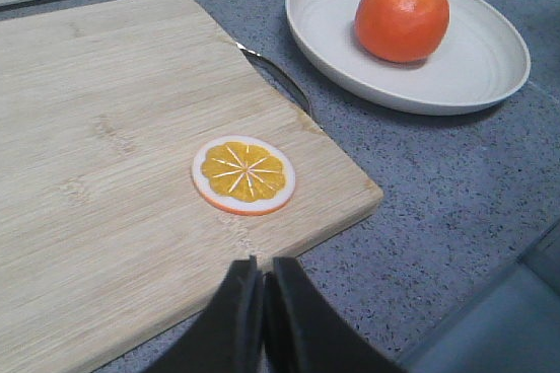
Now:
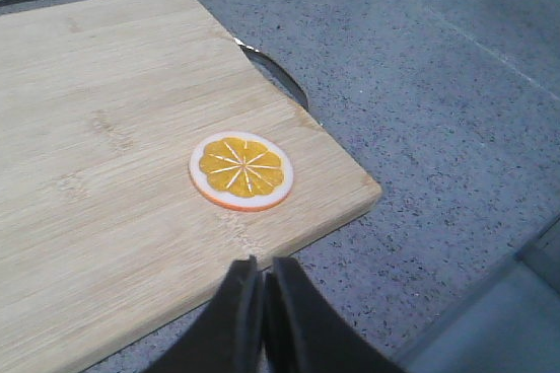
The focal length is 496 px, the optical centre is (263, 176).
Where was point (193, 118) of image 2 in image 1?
[195, 122]
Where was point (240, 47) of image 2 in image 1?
[242, 51]
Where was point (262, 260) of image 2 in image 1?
[264, 264]
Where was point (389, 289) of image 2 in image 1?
[391, 293]
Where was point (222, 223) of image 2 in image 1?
[225, 227]
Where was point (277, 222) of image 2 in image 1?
[279, 226]
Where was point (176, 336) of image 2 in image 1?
[176, 338]
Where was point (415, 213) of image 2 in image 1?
[417, 217]
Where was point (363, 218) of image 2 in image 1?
[365, 222]
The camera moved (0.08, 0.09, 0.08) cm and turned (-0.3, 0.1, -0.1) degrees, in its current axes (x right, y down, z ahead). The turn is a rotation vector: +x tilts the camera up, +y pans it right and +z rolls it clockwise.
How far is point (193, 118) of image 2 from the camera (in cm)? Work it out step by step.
In image 1: (195, 122)
Lens distortion: small
Corrected for the turn = (195, 122) rotated by (0.3, -0.1, 0.1) degrees = (194, 119)
Parallax in x = 194 - 193 = 1 px, too small to triangulate
Estimated depth: about 30.1 cm
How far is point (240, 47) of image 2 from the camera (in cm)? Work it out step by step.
In image 1: (242, 51)
Lens distortion: small
Corrected for the turn = (242, 51) rotated by (0.3, -0.1, 0.1) degrees = (241, 48)
Parallax in x = 241 - 240 = 1 px, too small to triangulate
Estimated depth: about 37.6 cm
